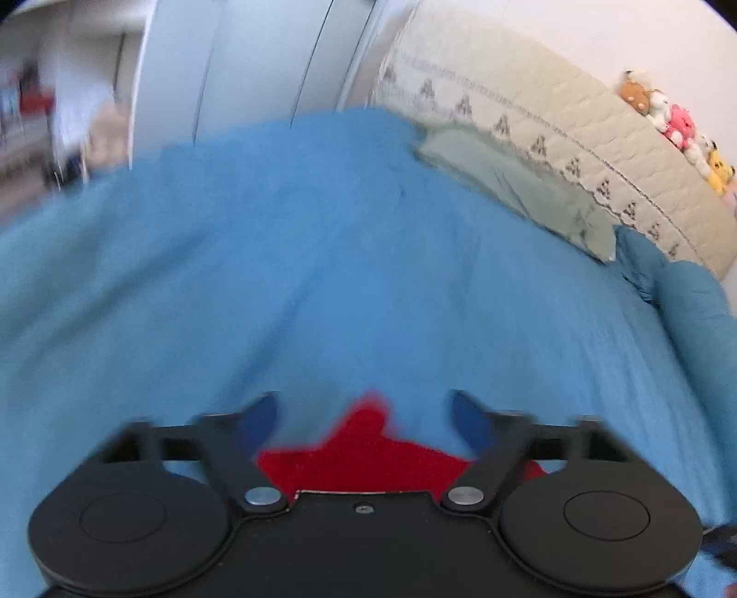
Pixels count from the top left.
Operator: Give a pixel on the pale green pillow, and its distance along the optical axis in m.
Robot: <520, 184>, 0.774 m
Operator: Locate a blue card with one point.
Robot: I don't see any blue card in this image.
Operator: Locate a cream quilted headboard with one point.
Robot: <529, 91>
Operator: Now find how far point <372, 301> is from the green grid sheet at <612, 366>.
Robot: There isn't a green grid sheet in this view.
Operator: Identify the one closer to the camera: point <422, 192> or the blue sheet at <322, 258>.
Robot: That would be the blue sheet at <322, 258>.
